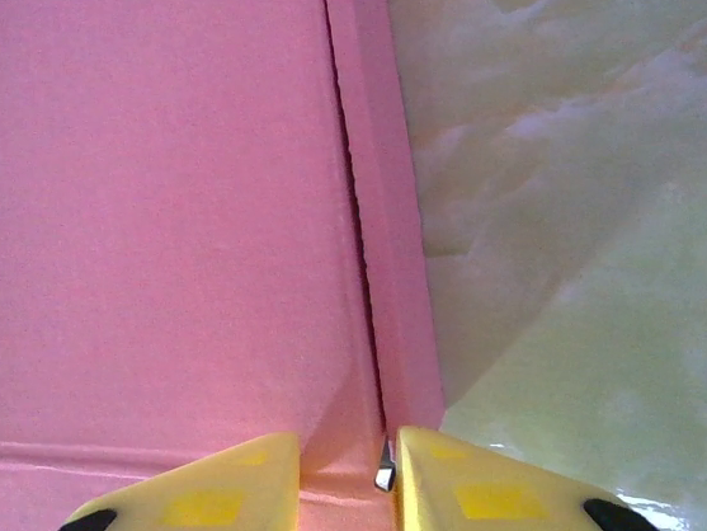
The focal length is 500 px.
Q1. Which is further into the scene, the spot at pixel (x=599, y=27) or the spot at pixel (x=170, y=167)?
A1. spot at pixel (x=170, y=167)

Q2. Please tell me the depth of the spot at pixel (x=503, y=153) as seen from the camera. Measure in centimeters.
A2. 11.0

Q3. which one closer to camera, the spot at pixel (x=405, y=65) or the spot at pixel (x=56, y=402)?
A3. spot at pixel (x=405, y=65)

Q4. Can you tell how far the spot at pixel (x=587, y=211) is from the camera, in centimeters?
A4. 10.4

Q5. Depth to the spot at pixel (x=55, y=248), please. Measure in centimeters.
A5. 15.4

